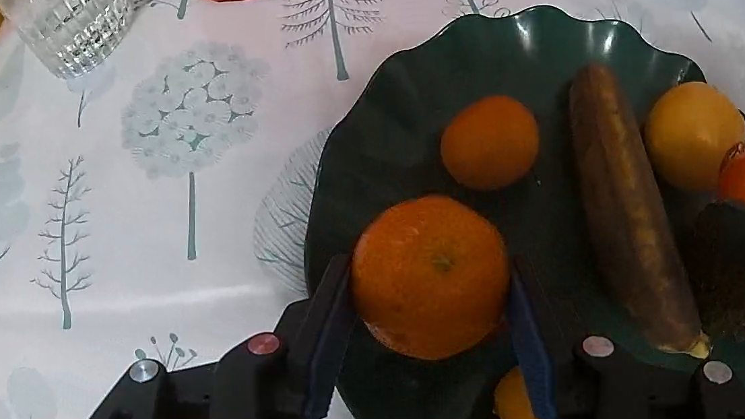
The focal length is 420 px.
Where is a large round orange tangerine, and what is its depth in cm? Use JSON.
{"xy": [429, 276], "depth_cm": 9.6}
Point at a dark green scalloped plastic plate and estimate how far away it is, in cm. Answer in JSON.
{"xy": [495, 42], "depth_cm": 19.7}
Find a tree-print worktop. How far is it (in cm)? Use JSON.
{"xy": [124, 145], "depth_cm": 17.8}
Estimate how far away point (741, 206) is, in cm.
11.4
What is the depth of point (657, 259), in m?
0.130
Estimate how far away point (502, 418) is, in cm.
12.2
